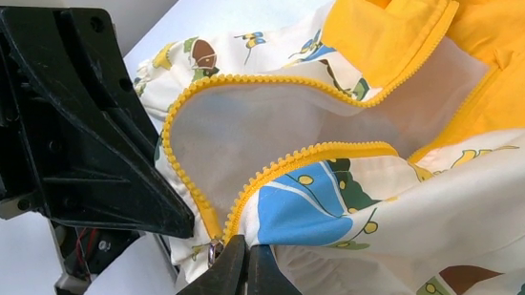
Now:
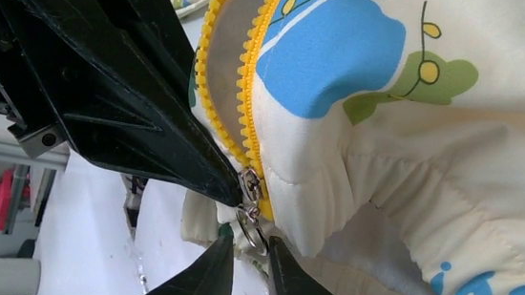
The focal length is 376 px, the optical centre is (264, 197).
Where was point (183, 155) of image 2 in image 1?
moved
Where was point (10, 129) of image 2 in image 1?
moved
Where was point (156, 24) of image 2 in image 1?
moved
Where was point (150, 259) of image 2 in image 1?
out of view
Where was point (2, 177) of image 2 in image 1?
out of view
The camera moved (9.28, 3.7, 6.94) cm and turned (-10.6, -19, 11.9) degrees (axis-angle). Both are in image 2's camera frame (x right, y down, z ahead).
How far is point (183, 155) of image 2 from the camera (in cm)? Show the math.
Match in image 1: it moved, so can't triangulate
Estimated depth ~ 14.1 cm
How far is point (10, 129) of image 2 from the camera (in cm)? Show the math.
Match in image 1: it moved, so can't triangulate
Estimated depth ~ 16.4 cm
